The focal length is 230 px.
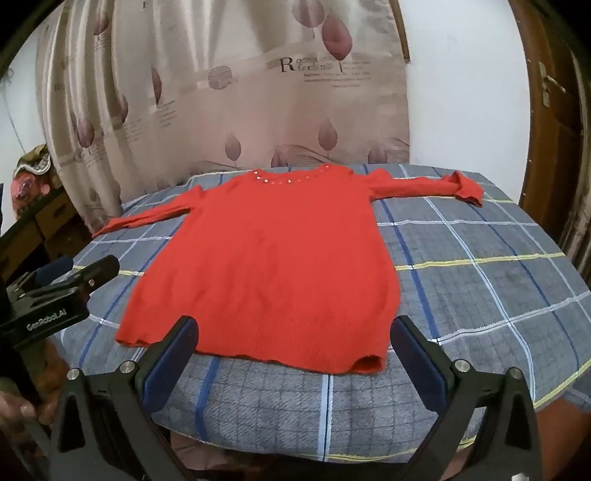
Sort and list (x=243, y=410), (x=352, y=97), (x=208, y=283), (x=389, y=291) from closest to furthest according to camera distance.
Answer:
1. (x=243, y=410)
2. (x=389, y=291)
3. (x=208, y=283)
4. (x=352, y=97)

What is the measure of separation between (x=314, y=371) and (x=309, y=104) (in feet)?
1.901

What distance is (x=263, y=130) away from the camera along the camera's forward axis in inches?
22.86

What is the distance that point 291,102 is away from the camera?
0.506 m

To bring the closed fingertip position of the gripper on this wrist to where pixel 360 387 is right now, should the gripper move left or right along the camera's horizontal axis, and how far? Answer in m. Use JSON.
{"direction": "right", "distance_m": 0.052}

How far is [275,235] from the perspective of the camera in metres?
0.352

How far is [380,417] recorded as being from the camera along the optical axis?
0.131 meters

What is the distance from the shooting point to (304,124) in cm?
54.5

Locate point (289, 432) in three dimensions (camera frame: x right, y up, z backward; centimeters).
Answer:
(-0.4, -13.7, -13.3)

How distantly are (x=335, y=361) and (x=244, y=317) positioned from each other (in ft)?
0.339

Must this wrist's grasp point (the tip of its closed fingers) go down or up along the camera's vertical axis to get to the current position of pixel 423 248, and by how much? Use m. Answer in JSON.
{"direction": "up", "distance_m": 0.040}

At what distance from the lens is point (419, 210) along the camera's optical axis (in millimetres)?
375

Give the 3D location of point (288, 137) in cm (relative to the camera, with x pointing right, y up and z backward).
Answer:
(-1.9, 31.7, -58.2)

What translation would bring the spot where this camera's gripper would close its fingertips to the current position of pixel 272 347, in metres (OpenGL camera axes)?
(-0.021, -0.051, -0.066)

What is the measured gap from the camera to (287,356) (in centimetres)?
18.7

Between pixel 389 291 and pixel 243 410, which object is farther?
pixel 389 291

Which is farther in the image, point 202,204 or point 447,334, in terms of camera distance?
point 202,204

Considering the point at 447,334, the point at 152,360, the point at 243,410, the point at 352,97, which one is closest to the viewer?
the point at 152,360

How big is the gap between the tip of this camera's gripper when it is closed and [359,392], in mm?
94

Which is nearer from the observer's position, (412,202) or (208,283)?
(208,283)

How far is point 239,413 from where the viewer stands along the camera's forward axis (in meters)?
0.146

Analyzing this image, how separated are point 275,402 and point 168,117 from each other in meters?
0.769

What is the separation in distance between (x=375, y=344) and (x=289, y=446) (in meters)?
0.109

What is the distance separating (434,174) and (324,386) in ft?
1.945

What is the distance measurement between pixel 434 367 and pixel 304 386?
12.9 cm

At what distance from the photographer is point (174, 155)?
2.114 ft

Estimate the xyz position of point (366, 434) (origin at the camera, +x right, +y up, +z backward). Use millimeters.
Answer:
(53, -135, -122)
